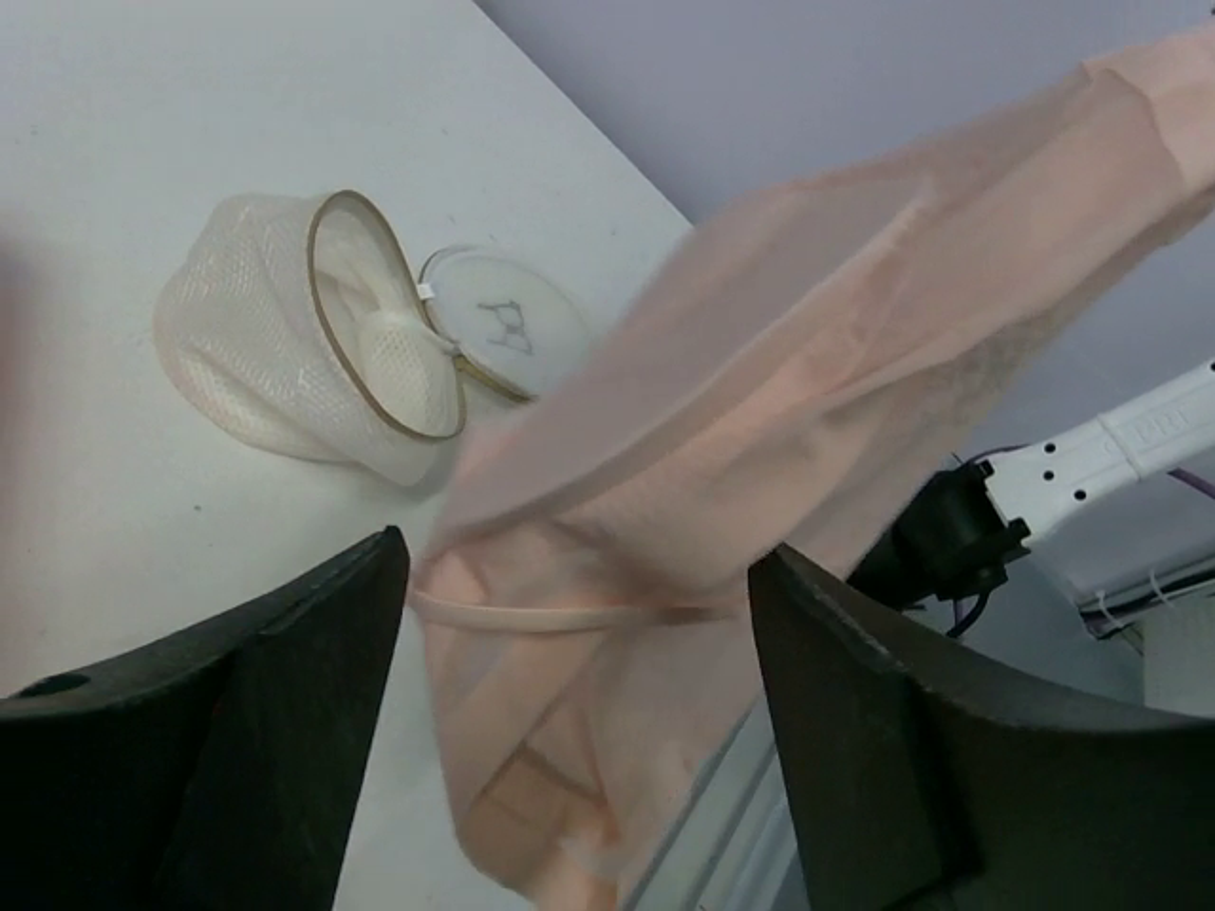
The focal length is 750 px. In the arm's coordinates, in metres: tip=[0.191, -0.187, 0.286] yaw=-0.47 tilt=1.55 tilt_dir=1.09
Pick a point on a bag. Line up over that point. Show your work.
Bag: pixel (832, 331)
Spot straight below the gripper: (301, 819)
Offset right in the image ≈ 0.025 m
Offset up in the image ≈ 0.027 m
Image right, in the arm's axes = (cos(yaw), sin(yaw)) = (cos(-0.47), sin(-0.47)) = (0.892, -0.453)
Image up, in the arm's axes = (-sin(yaw), cos(yaw)) = (0.453, 0.892)
Move = offset right × image right + offset up × image up = 0.025 × (0.892, -0.453) + 0.027 × (0.453, 0.892) = (0.035, 0.013) m
Target = tip + move = (0.191, -0.187) + (0.035, 0.013) = (0.226, -0.174) m
Distance to move = √(0.035² + 0.013²) = 0.037 m
Lined up already (within 0.02 m)? 0.037 ≥ 0.02, so no
